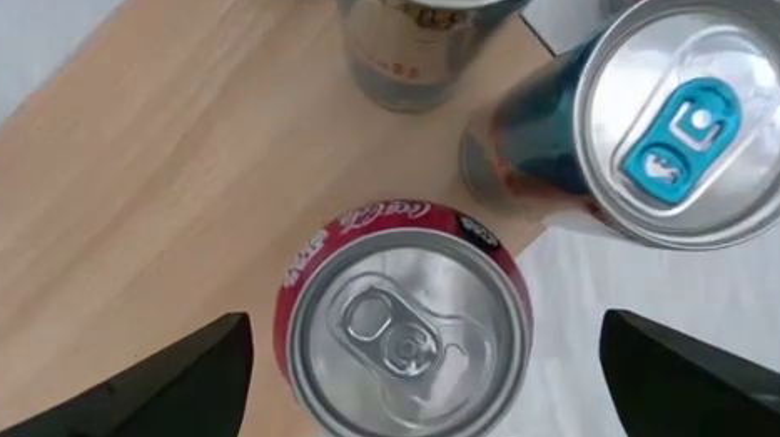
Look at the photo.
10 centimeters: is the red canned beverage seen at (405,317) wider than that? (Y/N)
N

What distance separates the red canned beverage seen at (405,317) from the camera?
approx. 12.2 centimeters

